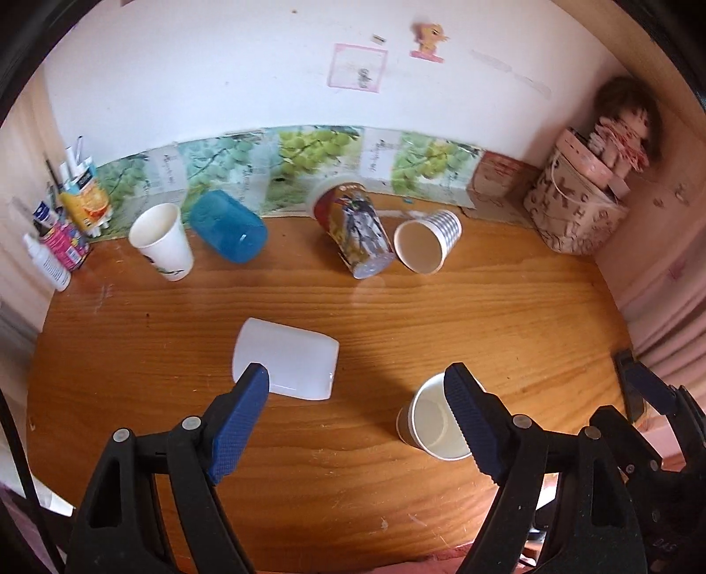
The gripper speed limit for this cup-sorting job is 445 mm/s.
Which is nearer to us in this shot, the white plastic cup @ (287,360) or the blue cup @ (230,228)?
The white plastic cup.
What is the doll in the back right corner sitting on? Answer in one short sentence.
The doll is on top of a round patterned box.
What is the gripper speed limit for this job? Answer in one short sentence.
The gripper speed limit is 445 mm/s.
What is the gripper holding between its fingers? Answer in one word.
Nothing
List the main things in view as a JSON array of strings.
["wooden desk", "white cups", "blue cup", "cup with a colourful printed picture", "patterned paper cup", "doll", "round patterned box", "pens in a container", "white bottle", "gripper"]
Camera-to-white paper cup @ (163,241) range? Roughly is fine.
About 24 cm.
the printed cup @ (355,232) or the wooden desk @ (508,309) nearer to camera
The printed cup.
